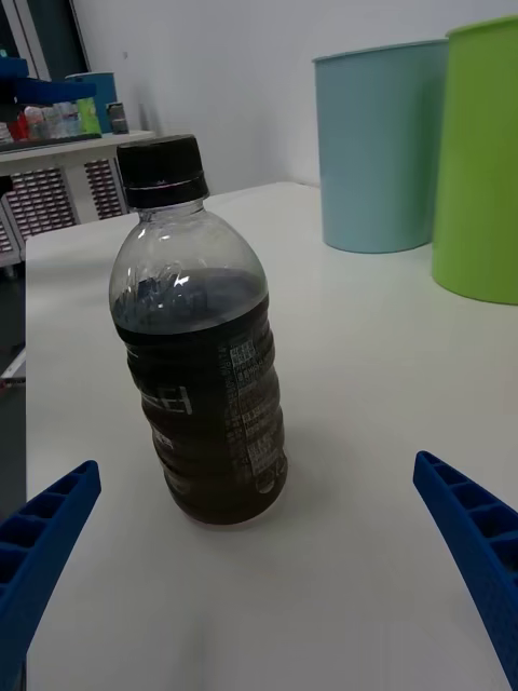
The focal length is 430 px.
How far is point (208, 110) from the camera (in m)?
1.301
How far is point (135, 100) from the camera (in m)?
2.008
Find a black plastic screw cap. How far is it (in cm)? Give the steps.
Location: (162, 171)
Endpoints: (123, 180), (201, 164)
Span in pixels = sqrt((201 - 123)^2 + (180 - 164)^2) = 80 px
True span: about 3.0 cm
Distance from the camera = focal length * true span / span in pixels = 430 * 3.0 / 80 = 16.1 cm
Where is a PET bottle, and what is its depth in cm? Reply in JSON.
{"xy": [200, 346], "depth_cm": 16.4}
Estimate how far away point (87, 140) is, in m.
1.429
